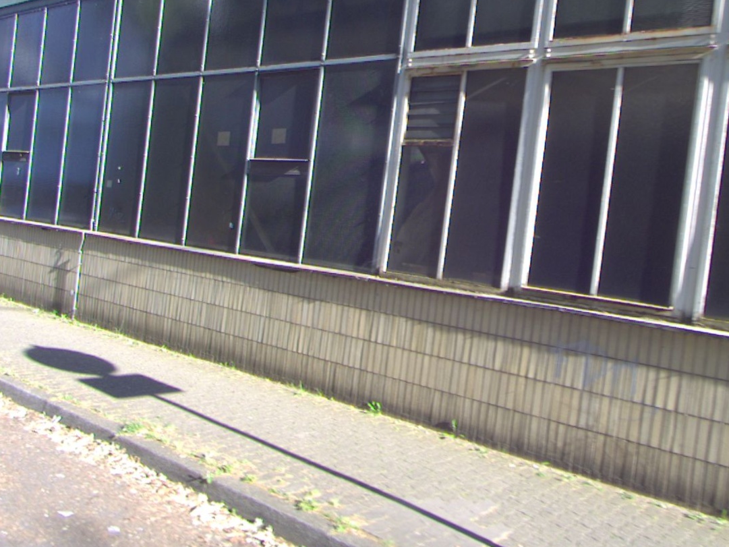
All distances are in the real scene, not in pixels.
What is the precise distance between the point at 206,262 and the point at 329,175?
1893 mm

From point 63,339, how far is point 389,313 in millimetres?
4181

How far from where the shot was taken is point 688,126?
14.1 ft

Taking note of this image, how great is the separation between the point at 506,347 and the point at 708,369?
148 cm

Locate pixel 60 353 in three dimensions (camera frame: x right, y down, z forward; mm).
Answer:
(-3040, 786, 7210)

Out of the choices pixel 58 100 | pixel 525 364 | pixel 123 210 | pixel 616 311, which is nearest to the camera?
pixel 616 311

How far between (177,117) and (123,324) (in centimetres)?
248

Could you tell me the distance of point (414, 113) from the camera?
5.83m

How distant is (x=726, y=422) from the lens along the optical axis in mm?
3911

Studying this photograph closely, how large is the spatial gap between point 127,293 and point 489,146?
15.4ft

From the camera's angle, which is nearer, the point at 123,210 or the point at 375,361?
the point at 375,361

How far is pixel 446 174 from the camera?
6.59m

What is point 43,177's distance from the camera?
10.3m

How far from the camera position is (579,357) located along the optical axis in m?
4.60

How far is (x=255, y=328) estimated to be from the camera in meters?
6.93

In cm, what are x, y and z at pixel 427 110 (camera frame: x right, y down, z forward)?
(55, -135, 573)

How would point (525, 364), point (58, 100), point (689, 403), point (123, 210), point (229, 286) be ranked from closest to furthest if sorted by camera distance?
1. point (689, 403)
2. point (525, 364)
3. point (229, 286)
4. point (123, 210)
5. point (58, 100)

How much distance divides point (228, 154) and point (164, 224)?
1.28 meters

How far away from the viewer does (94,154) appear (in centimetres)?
950

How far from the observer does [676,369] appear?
413 centimetres

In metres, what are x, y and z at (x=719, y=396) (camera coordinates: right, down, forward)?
(2.24, 0.75, 3.95)

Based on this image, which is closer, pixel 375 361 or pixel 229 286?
pixel 375 361
